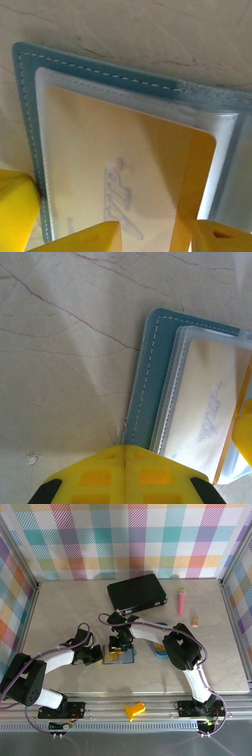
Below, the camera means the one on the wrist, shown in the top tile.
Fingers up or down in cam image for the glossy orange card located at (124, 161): Up.
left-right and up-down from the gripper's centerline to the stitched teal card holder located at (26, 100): 4.8 centimetres to the left; 3.1 centimetres up.
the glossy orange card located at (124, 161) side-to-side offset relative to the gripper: 1.0 centimetres to the left.
